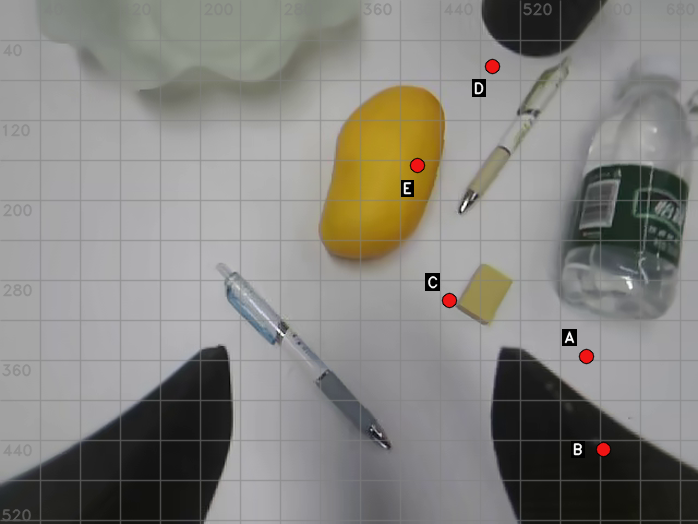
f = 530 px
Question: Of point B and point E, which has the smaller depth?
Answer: point B

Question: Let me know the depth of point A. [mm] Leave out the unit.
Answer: 332

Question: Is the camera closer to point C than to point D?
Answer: yes

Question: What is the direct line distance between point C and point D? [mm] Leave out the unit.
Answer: 177

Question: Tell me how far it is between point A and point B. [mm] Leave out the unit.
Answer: 279

